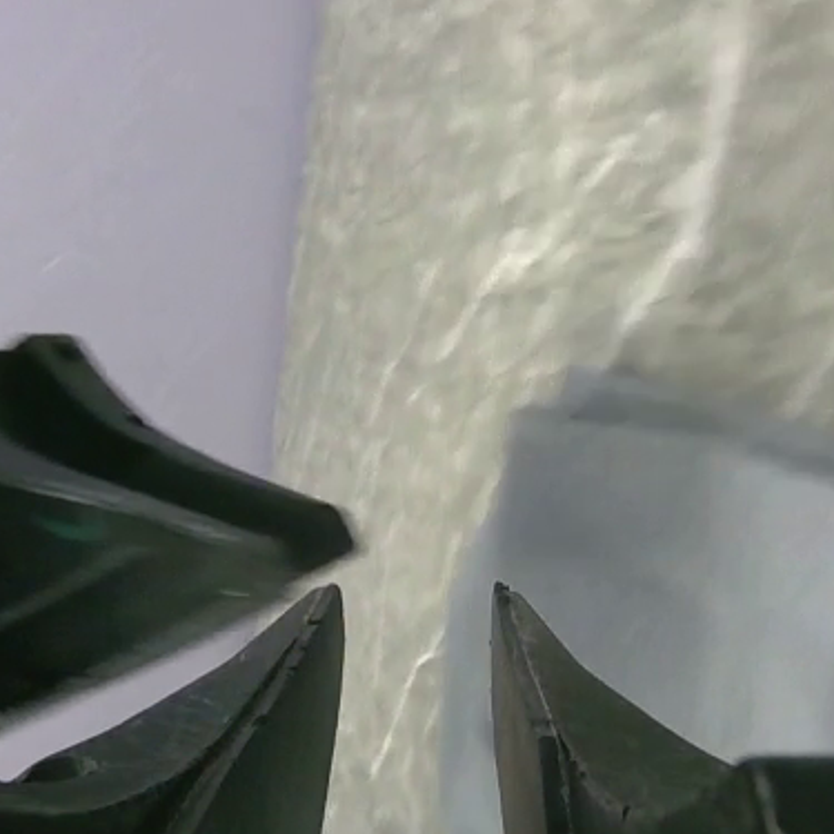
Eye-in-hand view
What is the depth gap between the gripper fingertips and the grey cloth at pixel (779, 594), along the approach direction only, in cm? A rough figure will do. about 4 centimetres
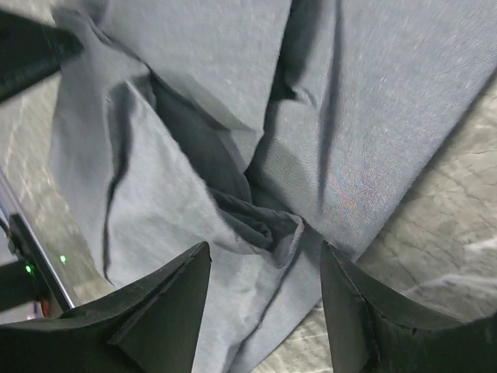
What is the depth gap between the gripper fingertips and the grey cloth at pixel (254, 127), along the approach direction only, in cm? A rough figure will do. about 4 centimetres
